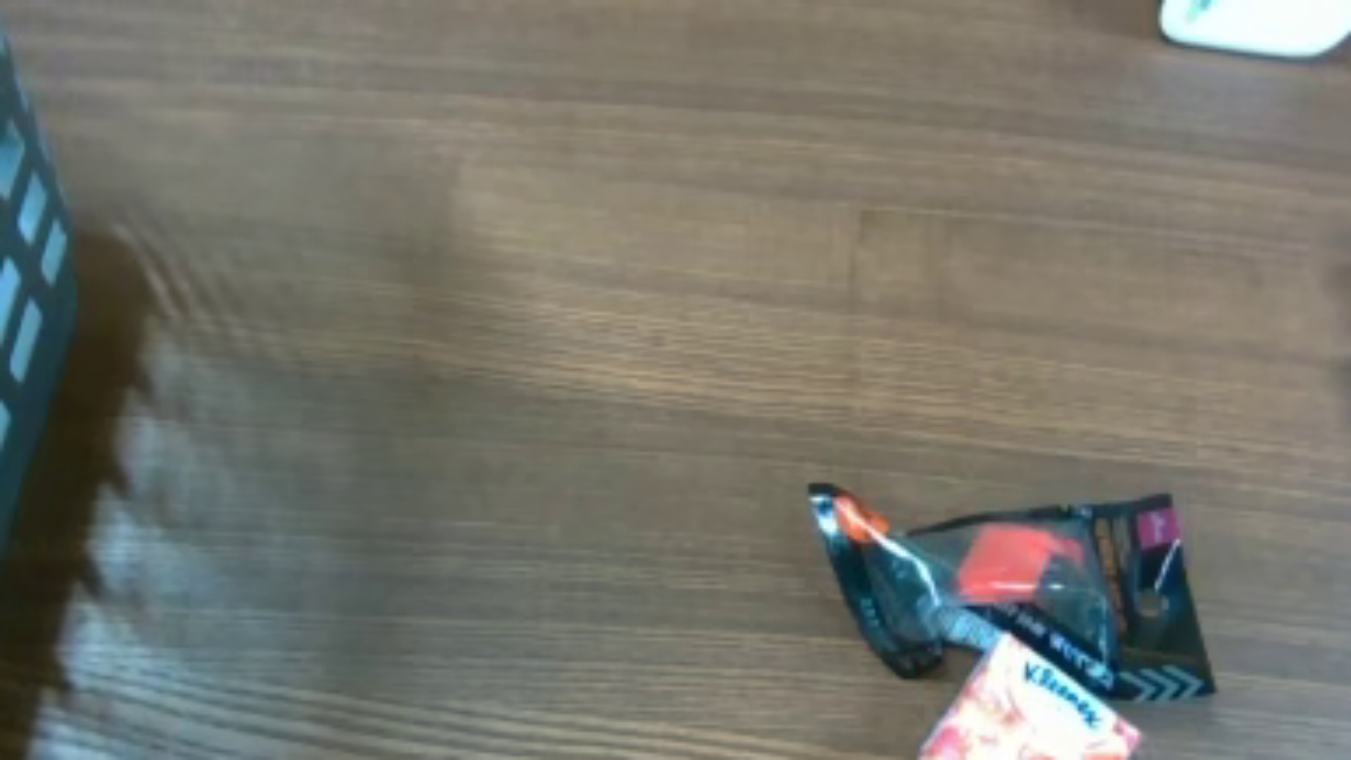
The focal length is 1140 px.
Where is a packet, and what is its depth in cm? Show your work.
Pixel: (1062, 572)
Edges: (841, 586), (1190, 600)
Size in pixels = √((1190 - 841)² + (600 - 586)²) = 349 px
True size ≈ 12.5 cm
Distance from the camera = focal length · true size / size in pixels = 1140 · 12.5 / 349 = 40.8 cm
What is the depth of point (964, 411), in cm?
43.3
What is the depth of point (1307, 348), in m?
0.458
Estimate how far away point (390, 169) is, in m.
0.457
